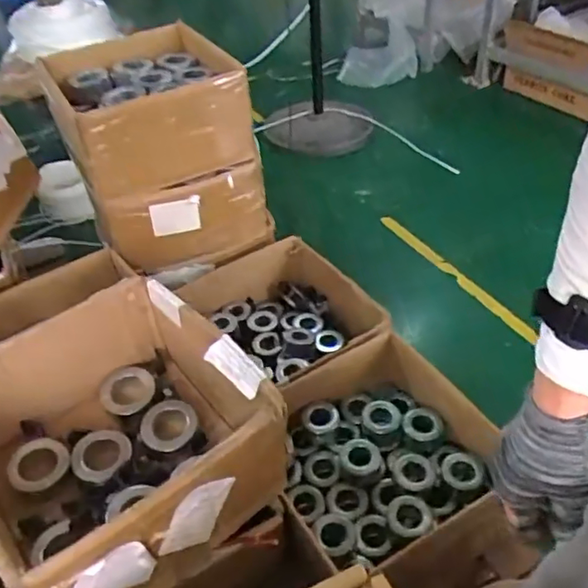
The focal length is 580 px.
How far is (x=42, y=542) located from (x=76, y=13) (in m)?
1.530

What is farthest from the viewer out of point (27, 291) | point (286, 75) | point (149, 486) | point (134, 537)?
point (286, 75)

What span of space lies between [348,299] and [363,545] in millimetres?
510

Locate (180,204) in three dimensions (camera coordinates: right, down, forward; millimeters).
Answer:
(-204, -160, 1037)

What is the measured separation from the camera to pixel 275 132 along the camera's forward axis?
80.49 inches

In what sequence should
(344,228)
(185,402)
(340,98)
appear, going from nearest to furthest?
1. (185,402)
2. (344,228)
3. (340,98)

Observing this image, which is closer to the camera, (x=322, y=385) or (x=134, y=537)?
(x=134, y=537)

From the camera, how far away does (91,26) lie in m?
1.732

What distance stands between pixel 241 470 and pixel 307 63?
89.49 inches

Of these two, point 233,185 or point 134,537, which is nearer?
point 134,537

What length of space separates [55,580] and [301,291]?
78.9 centimetres

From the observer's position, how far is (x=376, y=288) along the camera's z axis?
2060 millimetres

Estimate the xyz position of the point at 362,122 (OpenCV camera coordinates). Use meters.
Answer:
(0.247, -0.620, 2.087)

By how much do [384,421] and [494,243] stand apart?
1.006m

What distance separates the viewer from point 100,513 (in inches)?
26.73

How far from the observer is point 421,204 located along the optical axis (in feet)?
6.261

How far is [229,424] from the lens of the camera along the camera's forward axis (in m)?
0.775

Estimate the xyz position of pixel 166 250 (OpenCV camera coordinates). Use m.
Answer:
(-0.241, -0.082, 1.095)

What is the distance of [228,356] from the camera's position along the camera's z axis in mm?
701

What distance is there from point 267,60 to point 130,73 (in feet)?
5.167

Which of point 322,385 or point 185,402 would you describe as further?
point 322,385

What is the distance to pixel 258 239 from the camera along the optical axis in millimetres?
1189

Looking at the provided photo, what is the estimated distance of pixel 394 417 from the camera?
0.925m
